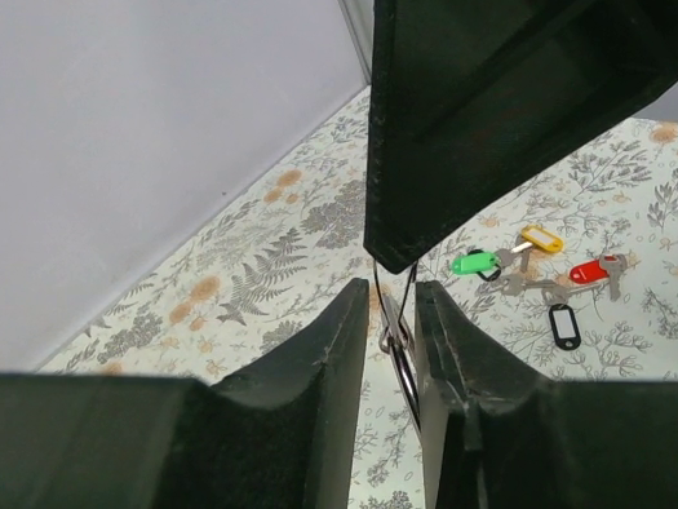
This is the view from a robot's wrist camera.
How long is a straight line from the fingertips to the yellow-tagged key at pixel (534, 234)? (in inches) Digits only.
16.2
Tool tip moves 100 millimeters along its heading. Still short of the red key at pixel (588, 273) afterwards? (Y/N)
Y
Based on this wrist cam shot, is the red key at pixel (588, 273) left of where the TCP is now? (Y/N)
N
